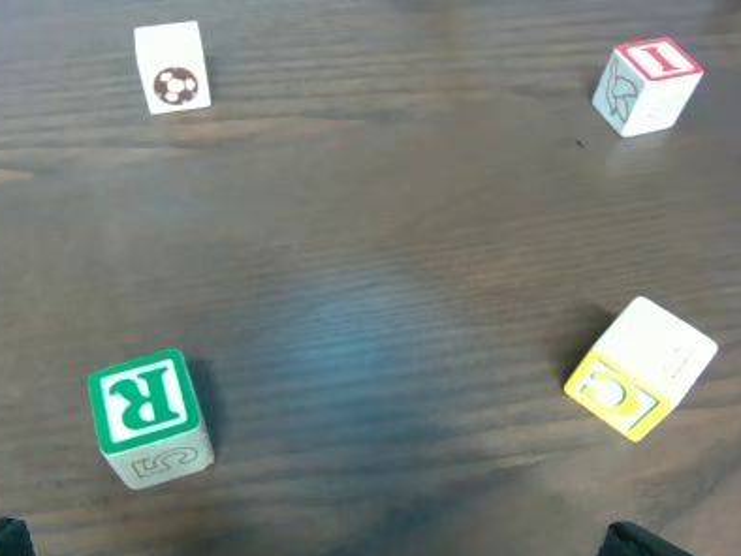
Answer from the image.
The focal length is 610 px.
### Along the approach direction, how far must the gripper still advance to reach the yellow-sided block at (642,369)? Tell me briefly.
About 0.09 m along the axis.

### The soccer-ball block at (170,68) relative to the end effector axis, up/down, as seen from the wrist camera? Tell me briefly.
0.06 m up relative to the gripper axis.

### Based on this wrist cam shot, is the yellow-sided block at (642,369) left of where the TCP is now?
nope

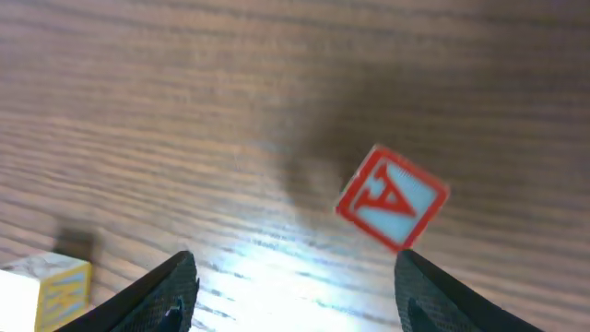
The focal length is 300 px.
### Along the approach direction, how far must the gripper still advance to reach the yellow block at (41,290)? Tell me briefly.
About 0.03 m along the axis.

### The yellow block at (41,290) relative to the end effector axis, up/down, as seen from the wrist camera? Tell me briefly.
0.05 m down relative to the gripper axis.

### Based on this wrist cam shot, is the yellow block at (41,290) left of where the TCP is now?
yep

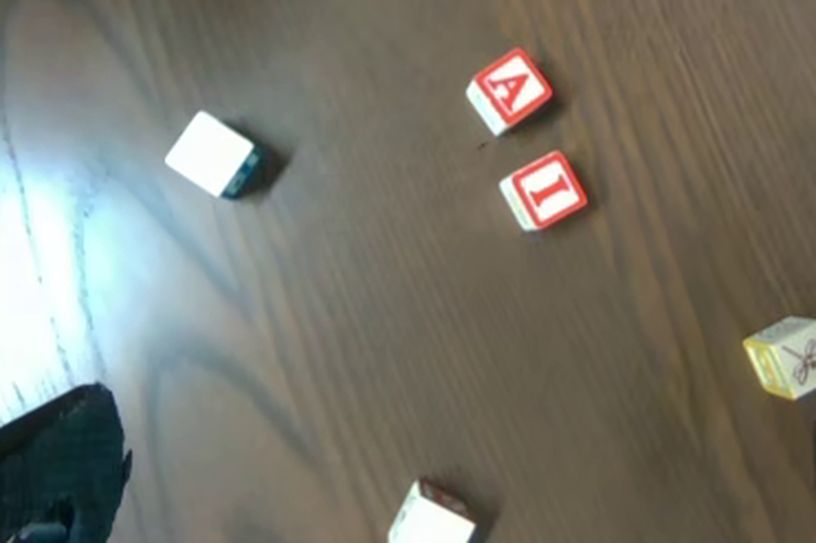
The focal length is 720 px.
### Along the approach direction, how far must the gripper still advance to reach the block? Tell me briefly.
About 0.27 m along the axis.

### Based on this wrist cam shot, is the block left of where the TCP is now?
nope

